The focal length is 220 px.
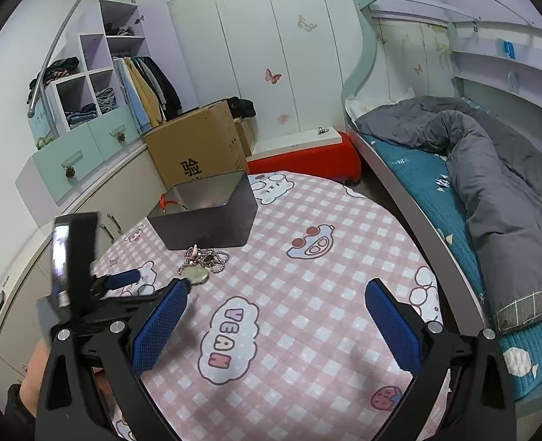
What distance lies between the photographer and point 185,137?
103.1 cm

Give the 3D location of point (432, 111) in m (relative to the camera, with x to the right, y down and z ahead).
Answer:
(1.027, -0.693, 1.014)

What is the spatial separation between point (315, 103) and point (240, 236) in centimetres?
159.0

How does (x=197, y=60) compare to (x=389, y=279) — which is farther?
(x=197, y=60)

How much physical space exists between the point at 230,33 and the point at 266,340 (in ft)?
5.993

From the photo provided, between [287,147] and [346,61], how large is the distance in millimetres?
843

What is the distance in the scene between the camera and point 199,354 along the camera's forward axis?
18.4cm

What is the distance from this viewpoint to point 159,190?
1.183 m

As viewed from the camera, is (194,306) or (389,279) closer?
(389,279)

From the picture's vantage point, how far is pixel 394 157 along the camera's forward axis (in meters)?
0.946

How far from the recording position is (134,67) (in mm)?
960

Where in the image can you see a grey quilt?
[499, 185]

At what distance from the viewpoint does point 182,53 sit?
1.271 m

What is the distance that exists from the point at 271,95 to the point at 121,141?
44.02 inches

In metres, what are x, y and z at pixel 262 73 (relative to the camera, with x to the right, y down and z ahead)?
(-0.068, -1.095, 1.406)

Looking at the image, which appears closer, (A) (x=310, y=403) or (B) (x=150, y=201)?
(A) (x=310, y=403)

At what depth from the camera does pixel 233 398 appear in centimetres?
14.2

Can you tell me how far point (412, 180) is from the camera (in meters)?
0.771

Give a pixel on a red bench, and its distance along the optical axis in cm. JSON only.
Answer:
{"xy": [309, 159], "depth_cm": 145.2}
